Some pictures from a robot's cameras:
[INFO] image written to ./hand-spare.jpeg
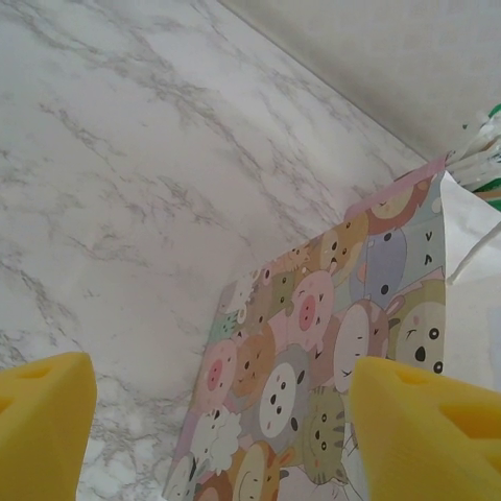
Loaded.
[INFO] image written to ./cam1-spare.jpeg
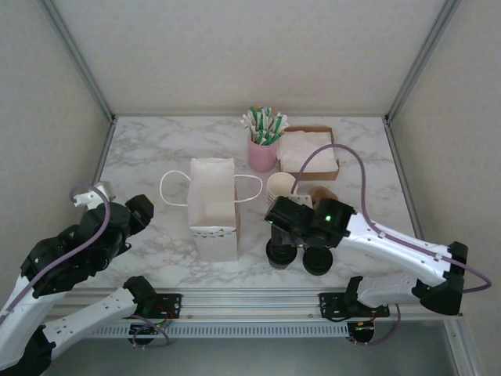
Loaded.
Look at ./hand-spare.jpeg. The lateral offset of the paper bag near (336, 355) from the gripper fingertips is 67mm to the right.
